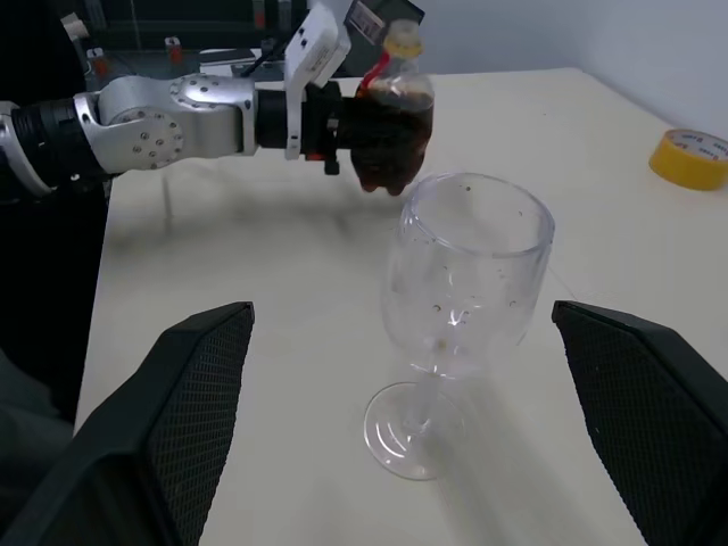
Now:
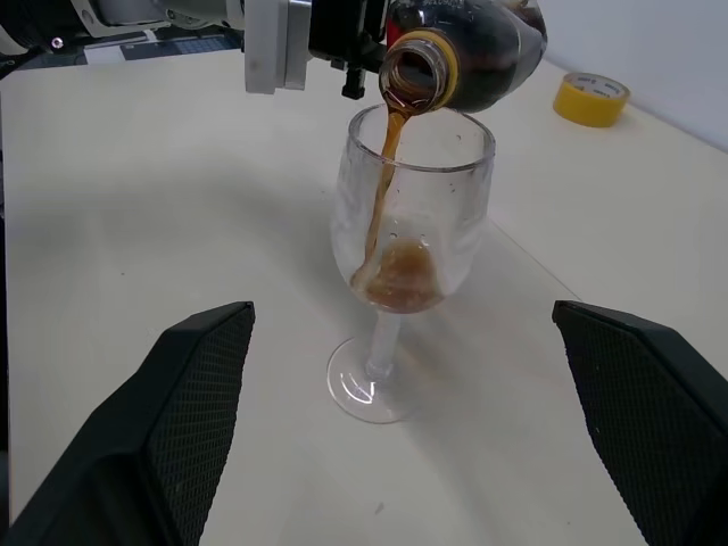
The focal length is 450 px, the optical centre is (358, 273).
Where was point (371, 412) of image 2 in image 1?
[404, 466]
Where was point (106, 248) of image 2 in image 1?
[185, 264]
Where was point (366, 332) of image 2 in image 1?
[412, 383]
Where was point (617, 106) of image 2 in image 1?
[724, 168]
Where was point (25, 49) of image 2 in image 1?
moved
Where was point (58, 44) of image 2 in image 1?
moved
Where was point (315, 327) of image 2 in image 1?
[362, 369]
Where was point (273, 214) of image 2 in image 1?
[340, 249]
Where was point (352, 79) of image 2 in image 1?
moved
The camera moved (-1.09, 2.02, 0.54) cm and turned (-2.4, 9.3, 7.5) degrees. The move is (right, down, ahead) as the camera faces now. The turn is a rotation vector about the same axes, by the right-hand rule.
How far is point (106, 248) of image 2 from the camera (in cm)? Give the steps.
Match in image 1: (185, 264)
Lens distortion: small
Corrected for the turn = (185, 264) rotated by (2.4, -9.3, -7.5) degrees = (94, 273)
Disparity in y = 273 - 248 = 25 px
Pixels from centre = 273 - 273 = 0 px
Depth = (focal length * move down - pixels from centre * move ahead) / disparity = (450 * 2.02 - 0 * 0.54) / 25 = (909 - 0) / 25 = 909 / 25 = 36.4 cm
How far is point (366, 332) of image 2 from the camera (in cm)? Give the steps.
Match in image 1: (412, 383)
Lens distortion: small
Corrected for the turn = (412, 383) rotated by (2.4, -9.3, -7.5) degrees = (351, 359)
Disparity in y = 359 - 332 = 27 px
Pixels from centre = 359 - 273 = 86 px
Depth = (focal length * move down - pixels from centre * move ahead) / disparity = (450 * 2.02 - 86 * 0.54) / 27 = (909 - 46.44) / 27 = 862.56 / 27 = 31.9 cm
